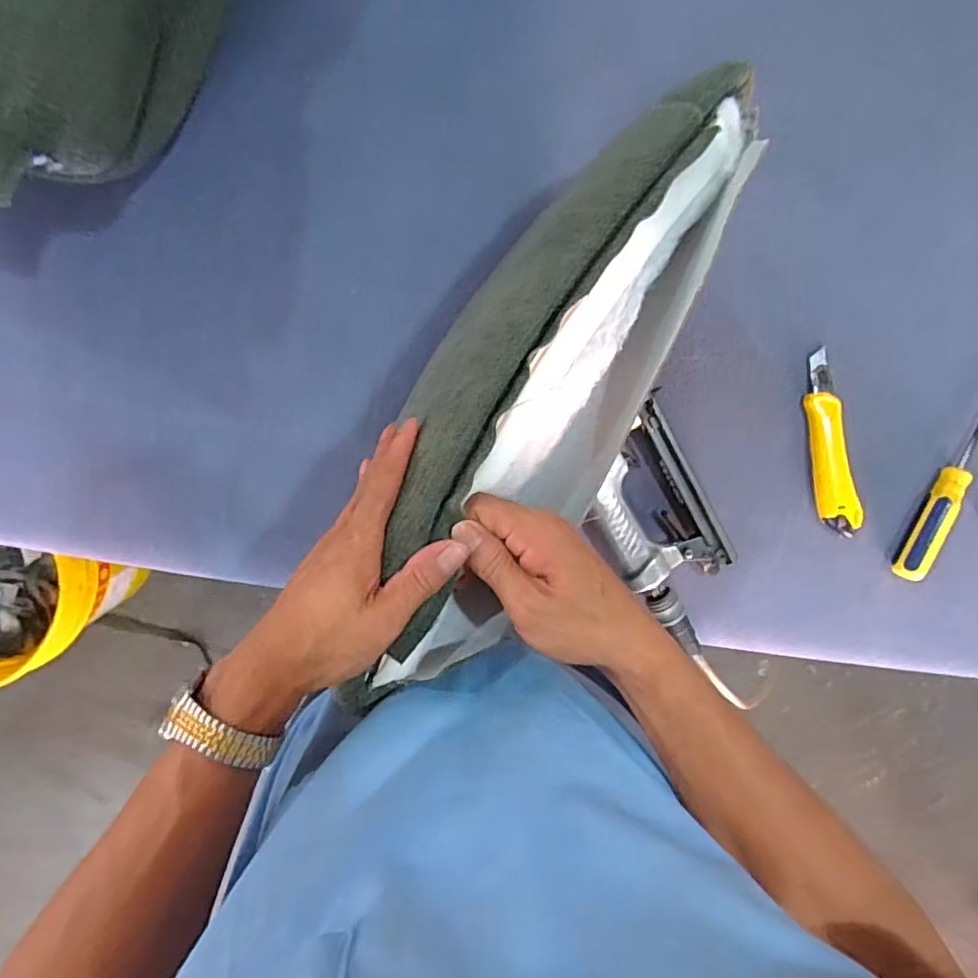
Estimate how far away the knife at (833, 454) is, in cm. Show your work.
Opposite edges: (812, 353), (849, 538)
Actual size across the view ≈ 17.7 cm
Size in pixels = √((849 − 812)² + (538 − 353)²) = 189 px
Focal length ≈ 590 px
Distance from the camera = focal length × actual size / size in pixels = 590 × 17.7 / 189 = 55.3 cm
